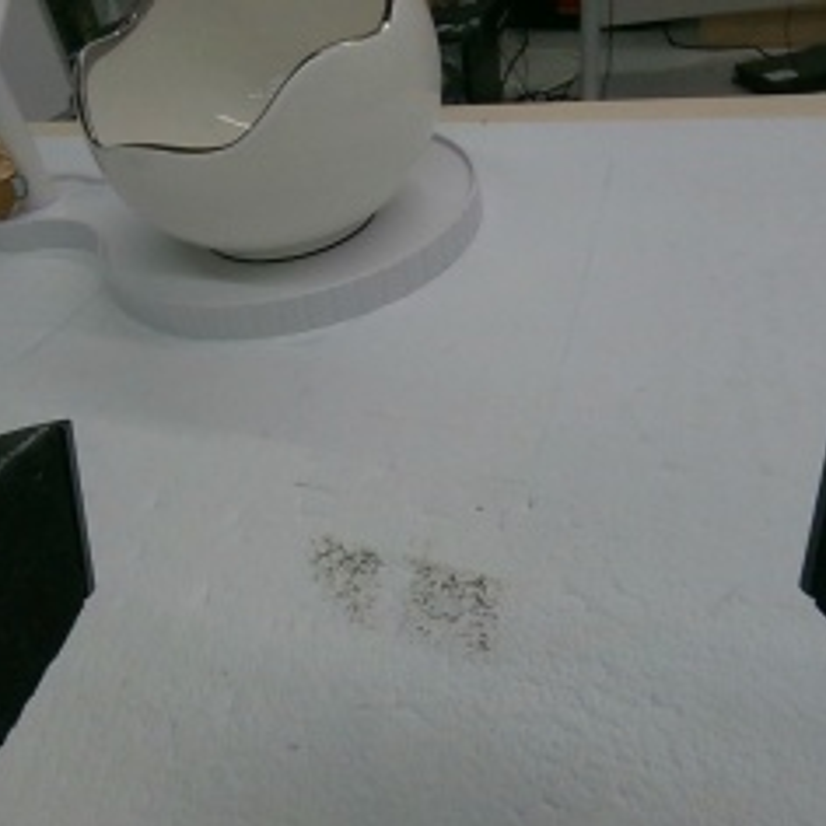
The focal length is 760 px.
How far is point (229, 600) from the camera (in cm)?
19.3
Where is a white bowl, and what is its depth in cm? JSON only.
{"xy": [218, 78], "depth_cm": 32.5}
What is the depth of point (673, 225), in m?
0.294
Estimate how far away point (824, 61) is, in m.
1.849
